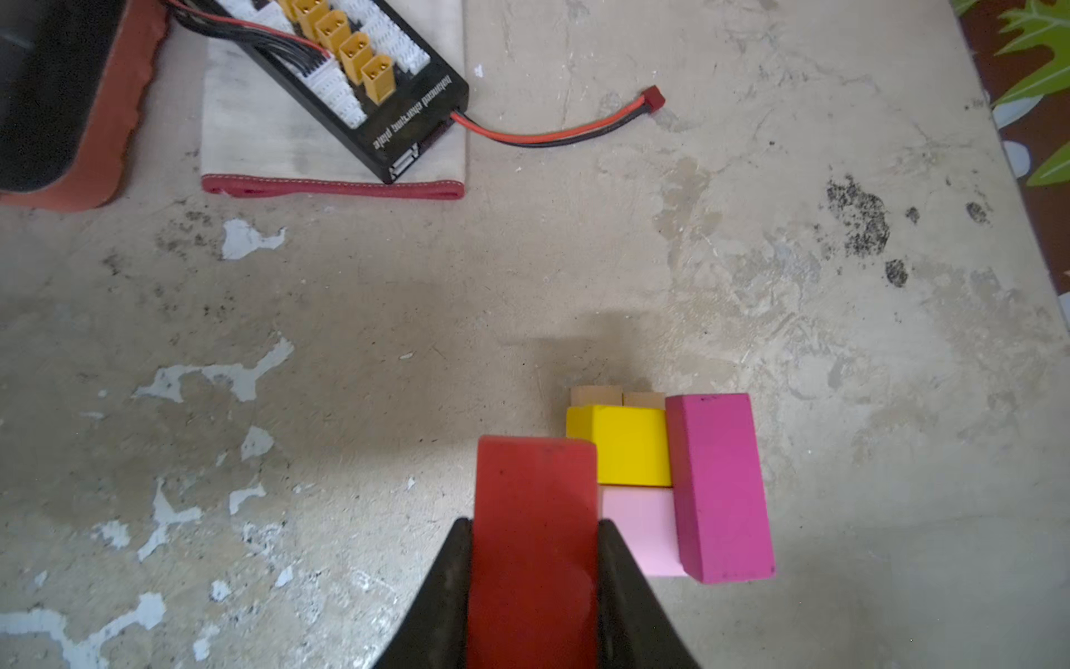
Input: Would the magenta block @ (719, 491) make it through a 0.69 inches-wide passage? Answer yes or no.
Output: No
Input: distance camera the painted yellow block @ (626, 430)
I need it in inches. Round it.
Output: 6 inches
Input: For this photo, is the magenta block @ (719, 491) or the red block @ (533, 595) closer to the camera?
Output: The red block
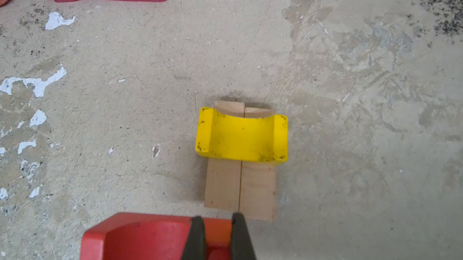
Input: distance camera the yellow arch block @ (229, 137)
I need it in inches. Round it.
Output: 6 inches
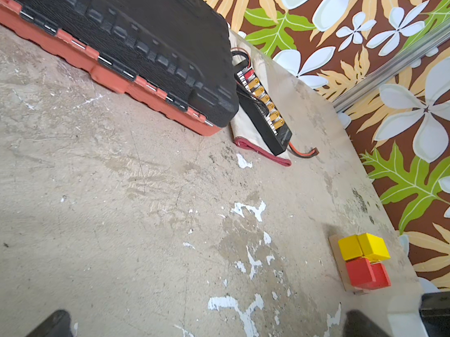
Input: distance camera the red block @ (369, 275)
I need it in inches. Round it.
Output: 14 inches
